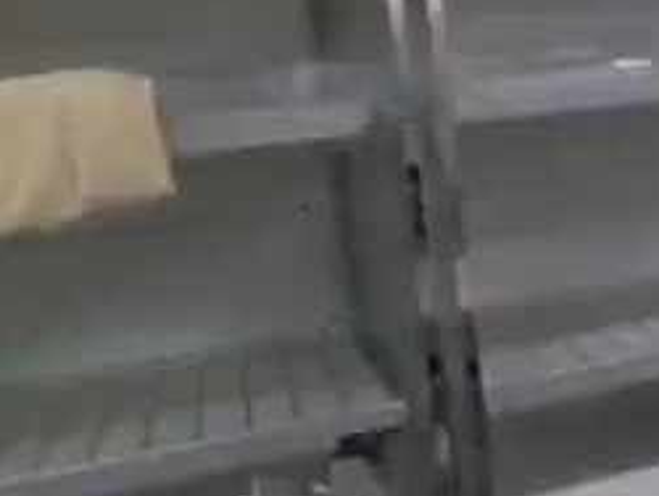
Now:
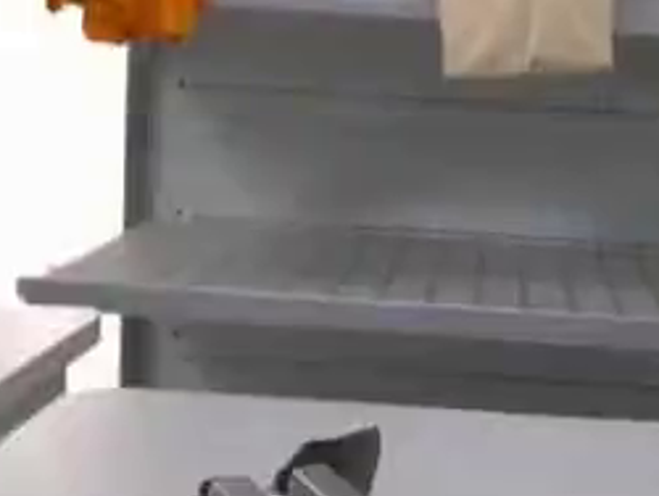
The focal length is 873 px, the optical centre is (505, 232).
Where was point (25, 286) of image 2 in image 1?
out of view
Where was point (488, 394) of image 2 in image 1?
out of view
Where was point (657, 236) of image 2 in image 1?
[298, 327]
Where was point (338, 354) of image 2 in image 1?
out of view
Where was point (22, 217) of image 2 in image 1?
out of view
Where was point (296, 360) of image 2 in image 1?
out of view
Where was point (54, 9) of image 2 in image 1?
out of view
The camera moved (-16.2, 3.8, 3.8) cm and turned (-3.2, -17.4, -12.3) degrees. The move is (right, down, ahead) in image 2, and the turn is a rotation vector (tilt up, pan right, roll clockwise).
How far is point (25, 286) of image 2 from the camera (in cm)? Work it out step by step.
Same point in image 1: out of view, so can't triangulate
Estimated depth ≈ 100.5 cm
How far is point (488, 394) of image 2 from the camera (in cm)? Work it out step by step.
Same point in image 1: out of view, so can't triangulate
Estimated depth ≈ 139.3 cm
